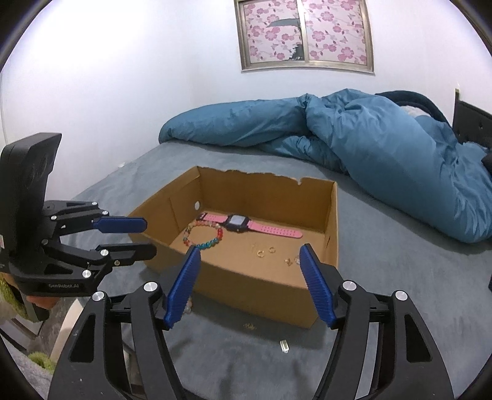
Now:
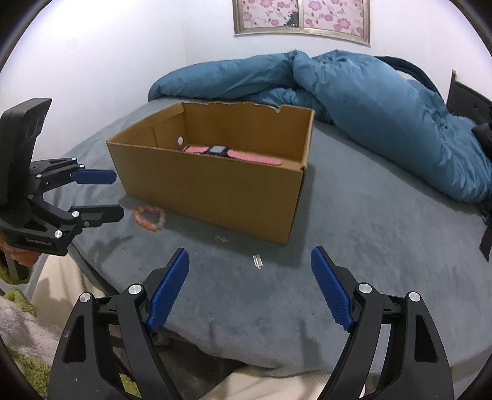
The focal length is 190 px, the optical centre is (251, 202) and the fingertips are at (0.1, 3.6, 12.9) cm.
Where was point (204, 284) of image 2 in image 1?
[236, 368]
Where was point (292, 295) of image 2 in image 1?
[314, 373]
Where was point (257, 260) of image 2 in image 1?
[284, 345]
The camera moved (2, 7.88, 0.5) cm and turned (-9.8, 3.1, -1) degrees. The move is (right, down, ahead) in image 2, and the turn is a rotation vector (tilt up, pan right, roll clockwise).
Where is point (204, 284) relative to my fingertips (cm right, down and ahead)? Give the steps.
In image 1: (236, 368)
Lens distortion: too large to triangulate
Estimated depth ≈ 18.5 cm
Right of the camera ≈ -5.0 cm
Down from the camera ≈ 8.7 cm
From the fingertips = (right, down, depth) − fingertips = (-5.0, 8.7, 18.5) − (0.1, 3.6, 12.9) = (-5.1, 5.1, 5.6) cm
Between the fingers? no
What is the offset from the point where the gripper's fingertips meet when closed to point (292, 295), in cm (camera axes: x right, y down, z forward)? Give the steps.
In image 1: (314, 373)
Lens distortion: too large to triangulate
Estimated depth ≈ 17.6 cm
Right of the camera ≈ 4.2 cm
Down from the camera ≈ 9.6 cm
From the fingertips = (right, down, depth) − fingertips = (4.2, 9.6, 17.6) − (0.1, 3.6, 12.9) = (4.1, 6.0, 4.7) cm
Between the fingers? no
